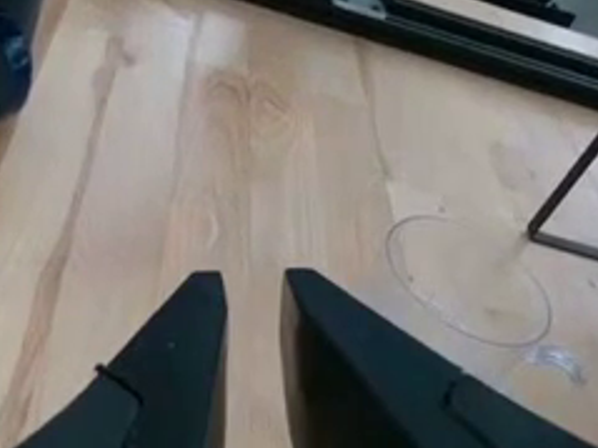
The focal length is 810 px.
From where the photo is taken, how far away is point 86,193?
0.42m

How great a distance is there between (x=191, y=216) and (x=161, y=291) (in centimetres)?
6.3

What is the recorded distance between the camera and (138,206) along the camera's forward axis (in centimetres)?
42.8

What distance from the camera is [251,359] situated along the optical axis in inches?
14.97

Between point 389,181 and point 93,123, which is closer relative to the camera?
point 93,123

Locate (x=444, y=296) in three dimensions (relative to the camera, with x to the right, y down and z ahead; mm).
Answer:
(77, 39, 472)

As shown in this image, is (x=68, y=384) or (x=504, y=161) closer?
(x=68, y=384)

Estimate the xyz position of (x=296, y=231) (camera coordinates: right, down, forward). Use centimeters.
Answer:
(-0.4, 0.4, 46.5)

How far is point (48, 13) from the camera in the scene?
21.33 inches

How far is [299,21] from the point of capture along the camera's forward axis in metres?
0.68

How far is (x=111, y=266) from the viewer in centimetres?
38.7

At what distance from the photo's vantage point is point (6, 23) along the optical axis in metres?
0.38

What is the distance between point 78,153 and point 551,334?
284 millimetres

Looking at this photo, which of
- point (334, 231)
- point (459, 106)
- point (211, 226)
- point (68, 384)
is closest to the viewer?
point (68, 384)

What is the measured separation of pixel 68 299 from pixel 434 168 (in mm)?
301

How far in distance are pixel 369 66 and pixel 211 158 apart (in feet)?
0.74

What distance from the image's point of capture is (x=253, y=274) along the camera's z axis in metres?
0.42

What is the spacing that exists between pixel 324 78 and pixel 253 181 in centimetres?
16.7

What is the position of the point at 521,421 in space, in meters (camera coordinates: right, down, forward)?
(0.017, 0.016, 0.069)

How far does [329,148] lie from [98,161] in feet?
0.55

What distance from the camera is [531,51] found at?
0.78 m

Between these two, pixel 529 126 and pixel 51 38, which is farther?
pixel 529 126

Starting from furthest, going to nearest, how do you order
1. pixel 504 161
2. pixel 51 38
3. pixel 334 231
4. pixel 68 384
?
pixel 504 161, pixel 51 38, pixel 334 231, pixel 68 384
